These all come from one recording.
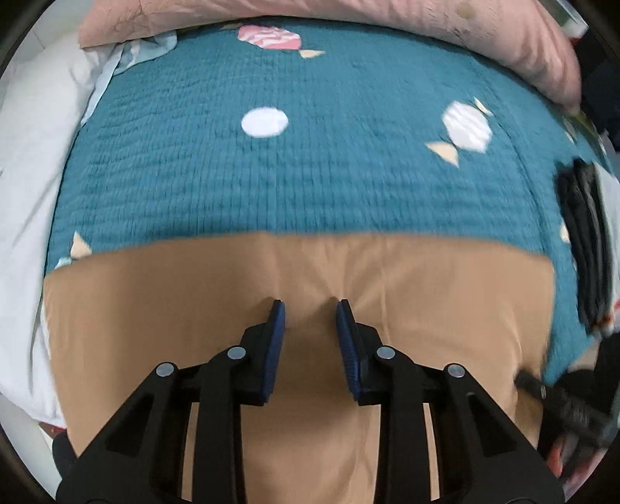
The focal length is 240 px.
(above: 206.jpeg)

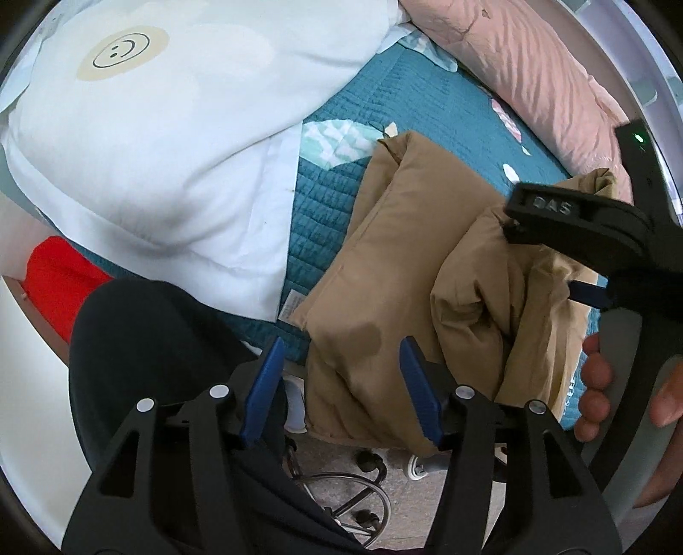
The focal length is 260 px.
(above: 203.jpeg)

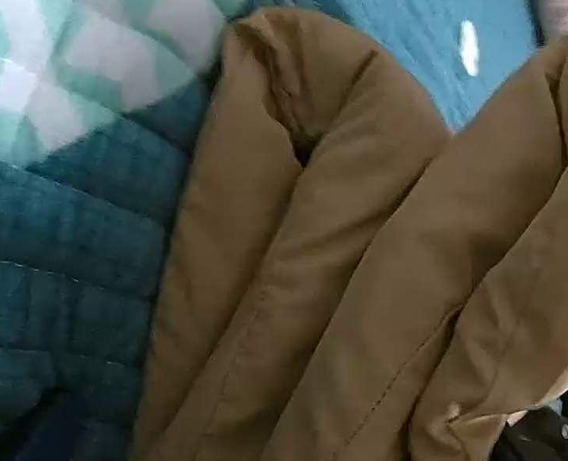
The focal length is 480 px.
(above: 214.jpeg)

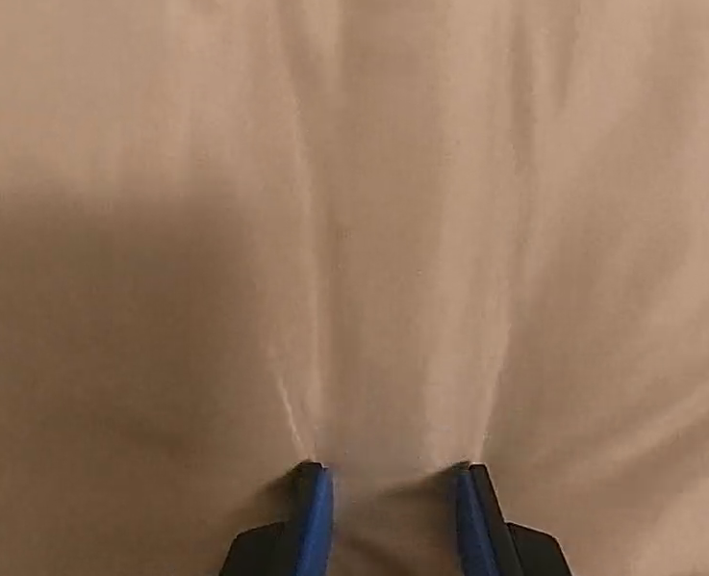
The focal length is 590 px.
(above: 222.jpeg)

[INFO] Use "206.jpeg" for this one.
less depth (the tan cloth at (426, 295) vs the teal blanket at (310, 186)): The tan cloth
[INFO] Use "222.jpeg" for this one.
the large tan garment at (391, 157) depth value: 13 cm
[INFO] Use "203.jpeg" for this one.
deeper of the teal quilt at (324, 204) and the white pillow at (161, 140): The teal quilt
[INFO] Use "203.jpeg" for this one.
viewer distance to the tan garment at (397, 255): 17 cm
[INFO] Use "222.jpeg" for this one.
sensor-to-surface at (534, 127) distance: 13 cm
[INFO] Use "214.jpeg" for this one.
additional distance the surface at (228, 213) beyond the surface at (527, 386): 4 cm
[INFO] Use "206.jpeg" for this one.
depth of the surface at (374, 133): 19 cm
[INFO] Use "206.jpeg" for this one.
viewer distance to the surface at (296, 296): 12 cm
